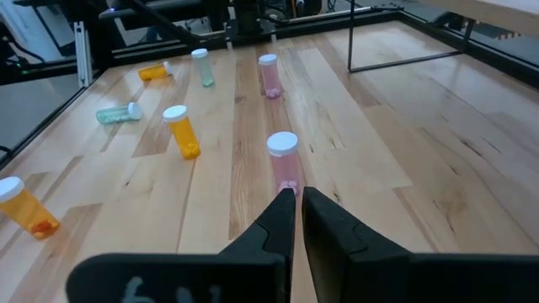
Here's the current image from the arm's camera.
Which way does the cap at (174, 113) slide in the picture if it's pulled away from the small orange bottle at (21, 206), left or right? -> Right.
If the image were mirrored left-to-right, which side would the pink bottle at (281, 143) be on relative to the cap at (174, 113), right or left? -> Left.
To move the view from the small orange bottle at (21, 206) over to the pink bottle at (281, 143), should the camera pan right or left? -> Right.
